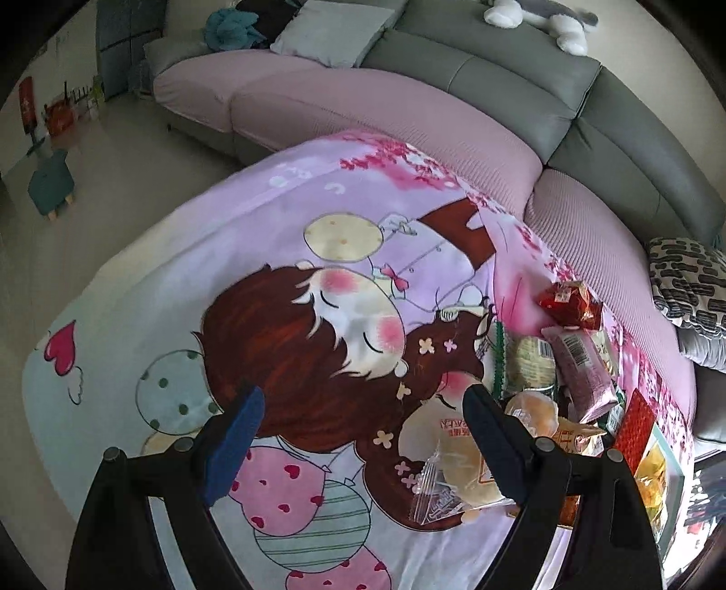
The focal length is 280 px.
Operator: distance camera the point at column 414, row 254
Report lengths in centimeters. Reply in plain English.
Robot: From the lens, the point at column 414, row 254 is about 24.4 centimeters away.
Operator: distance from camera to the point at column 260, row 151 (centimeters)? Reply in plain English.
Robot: Measured from the camera, the point at column 260, row 151 is 60.6 centimeters away.
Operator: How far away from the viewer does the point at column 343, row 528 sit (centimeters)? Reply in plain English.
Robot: Along the camera's viewing axis, the point at column 343, row 528 is 13.6 centimeters out.
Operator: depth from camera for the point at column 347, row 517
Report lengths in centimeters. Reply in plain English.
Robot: In this image, the depth of the point at column 347, row 517 is roughly 14.1 centimeters.
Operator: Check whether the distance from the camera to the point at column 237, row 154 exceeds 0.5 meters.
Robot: yes
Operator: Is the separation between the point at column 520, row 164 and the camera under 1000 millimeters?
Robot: yes
